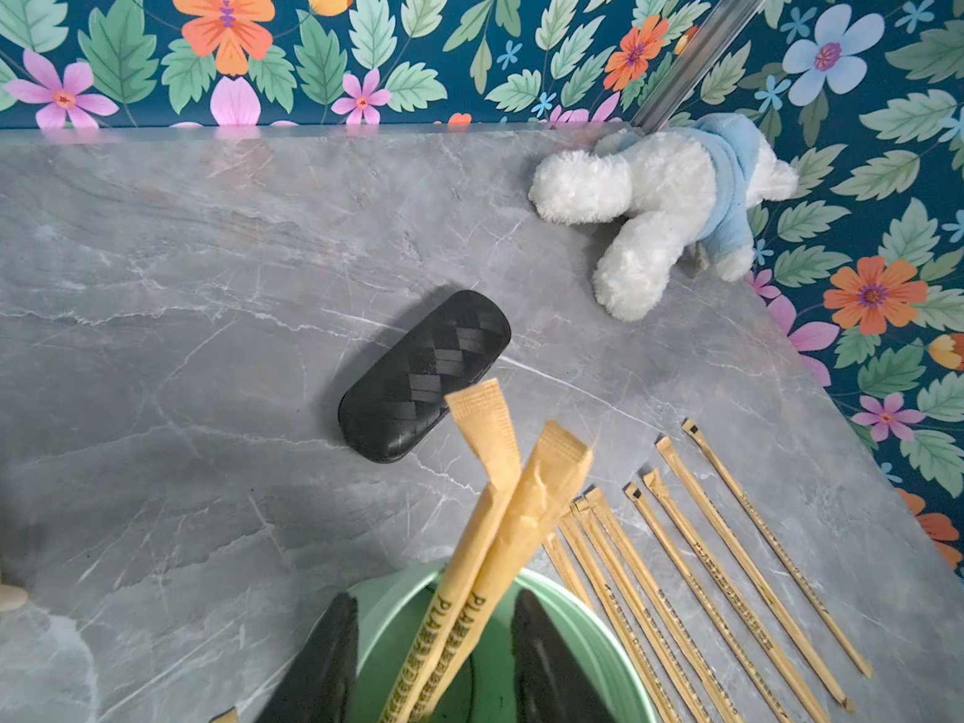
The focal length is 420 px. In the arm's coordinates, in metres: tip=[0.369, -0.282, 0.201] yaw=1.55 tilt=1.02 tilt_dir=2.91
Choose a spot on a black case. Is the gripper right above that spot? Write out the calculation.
Black case: at (446, 353)
Where the gripper would land: (341, 622)
Offset right in the image ≈ 0.051 m
Offset up in the image ≈ 0.159 m
Image right, in the arm's axes = (cos(yaw), sin(yaw)) = (cos(1.55), sin(1.55)) = (0.021, 1.000)
Image up, in the arm's axes = (-sin(yaw), cos(yaw)) = (-1.000, 0.021)
Move = offset right × image right + offset up × image up = 0.051 × (0.021, 1.000) + 0.159 × (-1.000, 0.021) = (-0.158, 0.054) m
Goal = tip + move = (0.369, -0.282) + (-0.158, 0.054) = (0.211, -0.228) m
Length of the move = √((-0.158)² + 0.054²) = 0.167 m
Lined up (within 0.02 m)? 0.167 ≥ 0.02, so no
